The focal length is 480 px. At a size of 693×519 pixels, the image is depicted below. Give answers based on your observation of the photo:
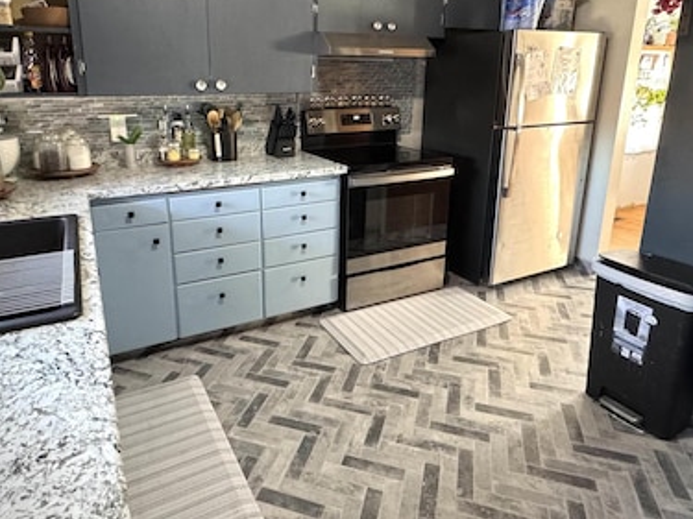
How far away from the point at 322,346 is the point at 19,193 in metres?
1.61

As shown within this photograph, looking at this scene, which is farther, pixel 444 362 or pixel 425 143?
pixel 425 143

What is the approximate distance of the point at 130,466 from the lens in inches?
71.4

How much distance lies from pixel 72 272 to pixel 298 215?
4.88 ft

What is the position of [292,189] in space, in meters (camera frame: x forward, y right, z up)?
(2.48, -0.29, 0.38)

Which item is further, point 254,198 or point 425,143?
point 425,143

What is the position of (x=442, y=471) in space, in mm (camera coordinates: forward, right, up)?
(1918, 338, -757)

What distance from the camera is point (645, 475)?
1.95m

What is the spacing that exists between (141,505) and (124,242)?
1.05 meters

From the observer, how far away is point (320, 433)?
2.06 metres

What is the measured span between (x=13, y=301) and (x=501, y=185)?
268 centimetres

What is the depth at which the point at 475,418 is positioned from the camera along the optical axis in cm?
219

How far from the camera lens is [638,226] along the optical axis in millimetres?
4843

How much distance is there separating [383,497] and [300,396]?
1.99ft

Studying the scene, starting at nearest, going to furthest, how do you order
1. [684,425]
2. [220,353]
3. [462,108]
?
[684,425]
[220,353]
[462,108]

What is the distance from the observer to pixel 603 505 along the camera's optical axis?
1.82 m

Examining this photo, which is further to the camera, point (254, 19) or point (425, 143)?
point (425, 143)

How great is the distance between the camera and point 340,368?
2460 mm

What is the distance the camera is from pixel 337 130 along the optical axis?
2.96 meters

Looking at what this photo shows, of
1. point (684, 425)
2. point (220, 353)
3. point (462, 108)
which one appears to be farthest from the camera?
point (462, 108)

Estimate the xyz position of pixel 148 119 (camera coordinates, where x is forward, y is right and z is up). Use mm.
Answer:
(2533, -1121, 796)

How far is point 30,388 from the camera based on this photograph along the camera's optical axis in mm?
774

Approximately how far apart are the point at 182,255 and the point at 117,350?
54 cm
